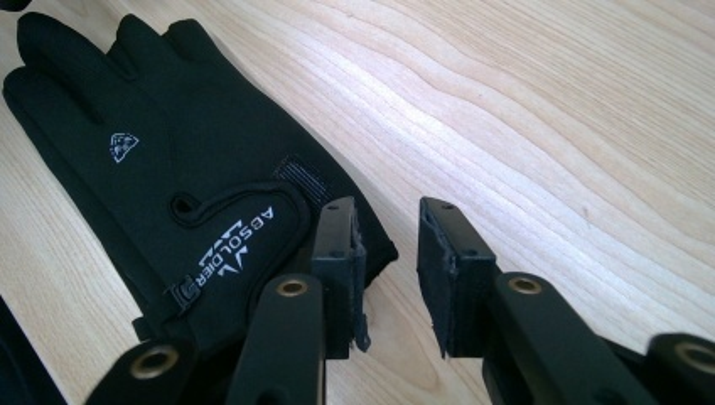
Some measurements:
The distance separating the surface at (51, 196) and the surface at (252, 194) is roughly 13 centimetres.
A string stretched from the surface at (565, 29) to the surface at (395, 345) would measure 19 centimetres.
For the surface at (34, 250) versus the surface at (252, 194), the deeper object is the surface at (34, 250).
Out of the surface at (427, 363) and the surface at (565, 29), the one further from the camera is the surface at (565, 29).
